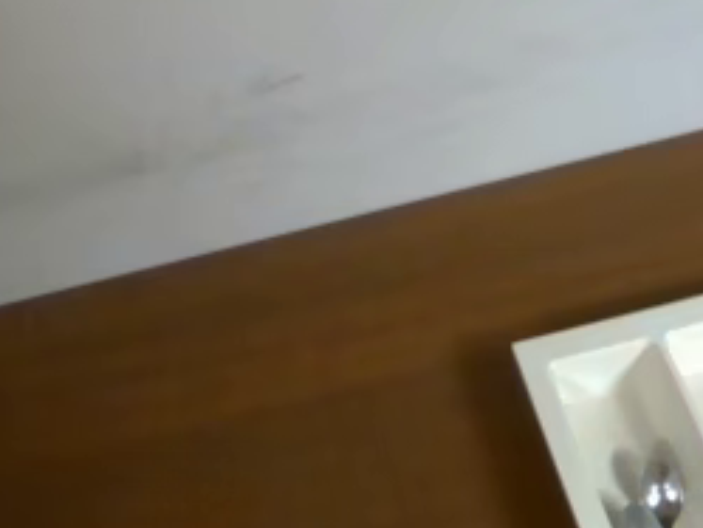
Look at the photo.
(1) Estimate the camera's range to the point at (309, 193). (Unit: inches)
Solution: around 29.3 in
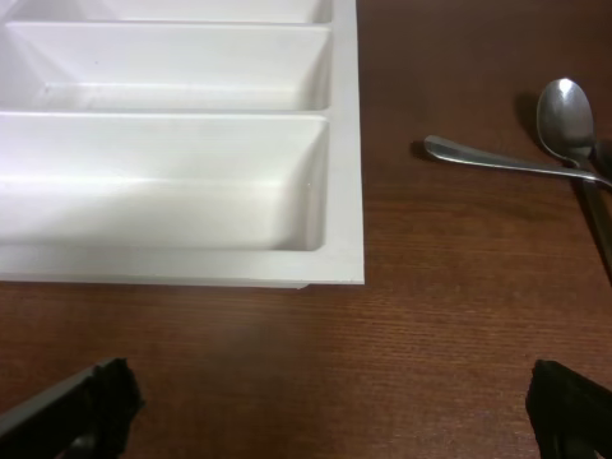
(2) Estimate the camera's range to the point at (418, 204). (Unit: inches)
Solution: around 10.4 in
